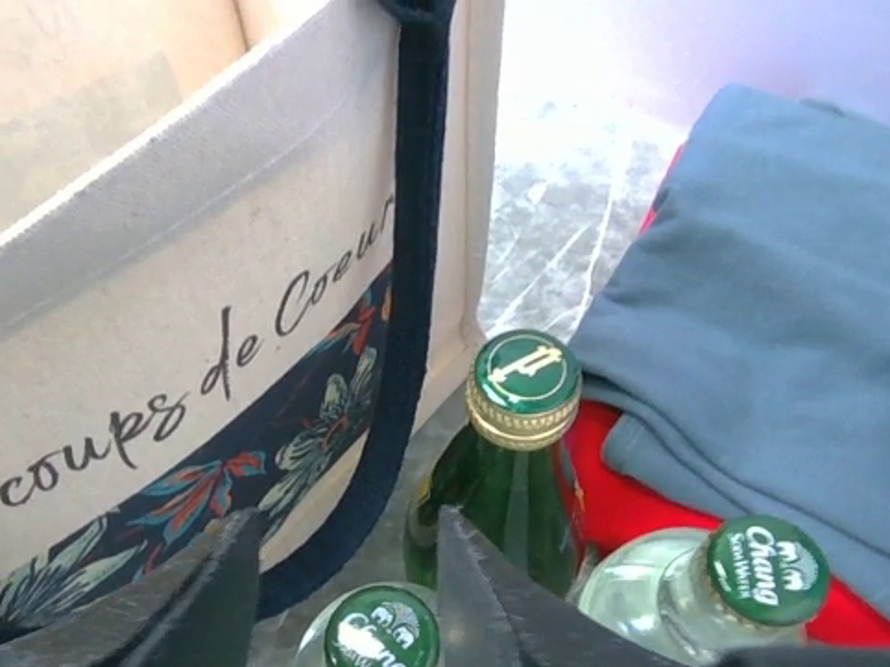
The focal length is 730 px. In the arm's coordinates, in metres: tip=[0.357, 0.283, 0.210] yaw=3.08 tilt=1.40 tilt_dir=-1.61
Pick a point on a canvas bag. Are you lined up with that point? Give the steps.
Canvas bag: at (157, 359)
Where the gripper would land if lowered straight down: (360, 575)
Error right in the image ~ -0.044 m
Error up in the image ~ 0.041 m
Image right, in the arm's axes = (cos(yaw), sin(yaw)) = (cos(3.08), sin(3.08)) = (-0.998, 0.062)
Image up, in the arm's axes = (-sin(yaw), cos(yaw)) = (-0.062, -0.998)
Move = error right * image right + error up * image up = -0.044 * (-0.998, 0.062) + 0.041 * (-0.062, -0.998) = (0.041, -0.044) m
New position = tip + move = (0.357, 0.283) + (0.041, -0.044) = (0.398, 0.239) m
Length of the move = sqrt(0.041**2 + (-0.044)**2) = 0.060 m
Lined up (within 0.02 m)? 0.060 >= 0.02, so no
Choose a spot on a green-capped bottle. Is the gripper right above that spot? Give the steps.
Green-capped bottle: at (506, 470)
Where the gripper would land if lowered straight down: (360, 575)
Error right in the image ~ 0.038 m
Error up in the image ~ 0.032 m
Image right, in the arm's axes = (cos(yaw), sin(yaw)) = (cos(3.08), sin(3.08)) = (-0.998, 0.062)
Image up, in the arm's axes = (-sin(yaw), cos(yaw)) = (-0.062, -0.998)
Move = error right * image right + error up * image up = 0.038 * (-0.998, 0.062) + 0.032 * (-0.062, -0.998) = (-0.040, -0.030) m
New position = tip + move = (0.357, 0.283) + (-0.040, -0.030) = (0.317, 0.253) m
Length of the move = sqrt((-0.040)**2 + (-0.030)**2) = 0.050 m
Lined up (within 0.02 m)? 0.050 >= 0.02, so no
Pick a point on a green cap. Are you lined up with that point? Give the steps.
Green cap: at (383, 632)
Where the gripper would land if lowered straight down: (360, 575)
Error right in the image ~ 0.006 m
Error up in the image ~ -0.015 m
Image right, in the arm's axes = (cos(yaw), sin(yaw)) = (cos(3.08), sin(3.08)) = (-0.998, 0.062)
Image up, in the arm's axes = (-sin(yaw), cos(yaw)) = (-0.062, -0.998)
Move = error right * image right + error up * image up = 0.006 * (-0.998, 0.062) + (-0.015) * (-0.062, -0.998) = (-0.005, 0.015) m
New position = tip + move = (0.357, 0.283) + (-0.005, 0.015) = (0.352, 0.298) m
Length of the move = sqrt((-0.005)**2 + 0.015**2) = 0.016 m
Lined up (within 0.02 m)? 0.016 < 0.02, so yes
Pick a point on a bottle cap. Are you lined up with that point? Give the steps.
Bottle cap: at (527, 377)
Where the gripper would land if lowered straight down: (360, 575)
Error right in the image ~ 0.042 m
Error up in the image ~ 0.041 m
Image right, in the arm's axes = (cos(yaw), sin(yaw)) = (cos(3.08), sin(3.08)) = (-0.998, 0.062)
Image up, in the arm's axes = (-sin(yaw), cos(yaw)) = (-0.062, -0.998)
Move = error right * image right + error up * image up = 0.042 * (-0.998, 0.062) + 0.041 * (-0.062, -0.998) = (-0.044, -0.038) m
New position = tip + move = (0.357, 0.283) + (-0.044, -0.038) = (0.313, 0.245) m
Length of the move = sqrt((-0.044)**2 + (-0.038)**2) = 0.058 m
Lined up (within 0.02 m)? 0.058 >= 0.02, so no
